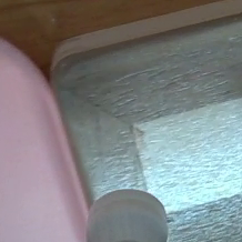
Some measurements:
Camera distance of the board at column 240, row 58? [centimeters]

~12.1 centimeters.

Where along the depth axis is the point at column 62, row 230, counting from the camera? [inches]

~6.3 inches.

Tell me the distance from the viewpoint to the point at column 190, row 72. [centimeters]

~12.0 centimeters.

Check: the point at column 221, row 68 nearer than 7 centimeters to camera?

No.

